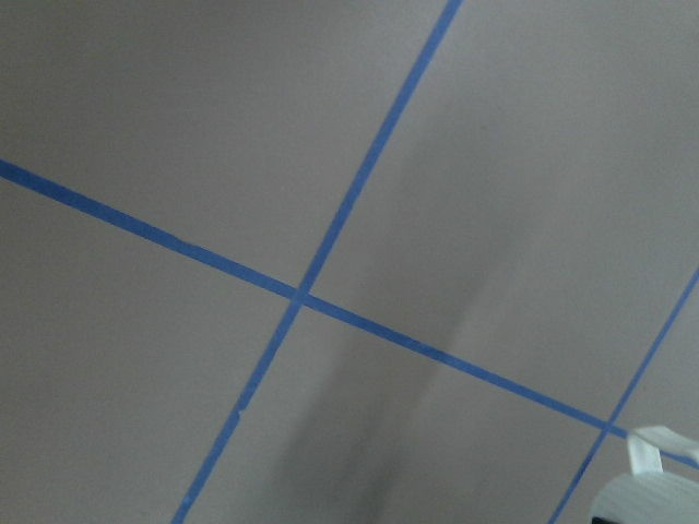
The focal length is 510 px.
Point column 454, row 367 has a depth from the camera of 0.454m.
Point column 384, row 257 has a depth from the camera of 0.402m.
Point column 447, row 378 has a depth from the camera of 0.454m.
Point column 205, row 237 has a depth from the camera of 0.351m.
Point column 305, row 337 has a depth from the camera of 0.396m.
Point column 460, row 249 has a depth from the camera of 0.425m.
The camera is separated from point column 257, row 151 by 0.348m.
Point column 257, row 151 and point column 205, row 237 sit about 0.069m from each other.
